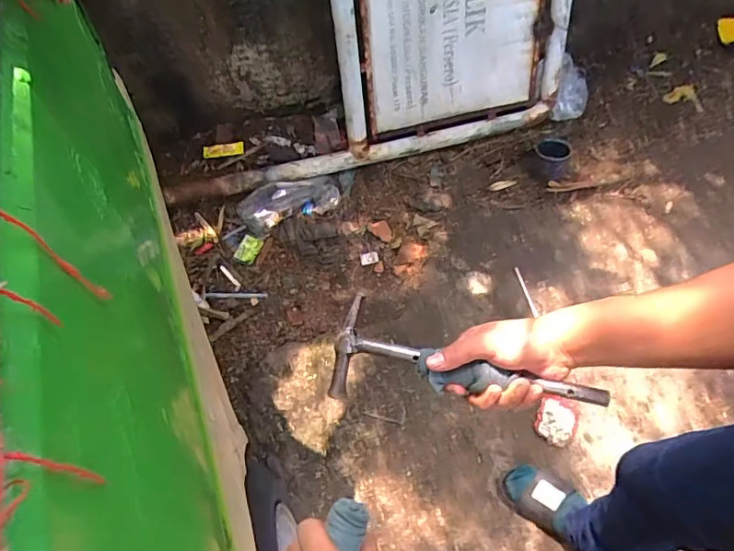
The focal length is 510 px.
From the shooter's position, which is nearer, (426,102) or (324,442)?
(324,442)

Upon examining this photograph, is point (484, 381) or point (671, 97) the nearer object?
point (484, 381)

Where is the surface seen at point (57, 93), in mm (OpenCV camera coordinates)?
(-345, -203, 569)

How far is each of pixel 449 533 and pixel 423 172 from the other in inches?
38.18

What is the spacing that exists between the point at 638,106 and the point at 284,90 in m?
1.13

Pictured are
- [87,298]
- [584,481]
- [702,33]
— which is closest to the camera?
[87,298]

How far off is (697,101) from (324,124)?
1194mm

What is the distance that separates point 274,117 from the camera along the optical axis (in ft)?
5.25

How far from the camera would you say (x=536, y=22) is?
1.41 meters

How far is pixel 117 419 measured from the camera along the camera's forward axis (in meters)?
0.37

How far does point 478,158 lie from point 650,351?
3.921 feet

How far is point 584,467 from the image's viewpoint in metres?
1.12

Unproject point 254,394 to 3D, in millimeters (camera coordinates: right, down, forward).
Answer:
(-269, 285, 1223)

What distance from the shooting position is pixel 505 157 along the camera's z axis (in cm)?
154.1

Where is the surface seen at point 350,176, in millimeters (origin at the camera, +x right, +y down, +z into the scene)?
(-50, -295, 1528)

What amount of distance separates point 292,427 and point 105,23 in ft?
3.63

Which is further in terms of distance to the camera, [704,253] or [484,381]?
[704,253]

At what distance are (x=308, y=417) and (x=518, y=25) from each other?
1173mm

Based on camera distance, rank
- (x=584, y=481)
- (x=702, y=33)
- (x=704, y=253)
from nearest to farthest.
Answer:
(x=584, y=481)
(x=704, y=253)
(x=702, y=33)

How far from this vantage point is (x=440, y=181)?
4.967 feet

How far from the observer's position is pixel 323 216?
1.49 m

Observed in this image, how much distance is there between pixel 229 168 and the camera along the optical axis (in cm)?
154.9

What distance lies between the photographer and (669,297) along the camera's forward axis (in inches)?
16.91
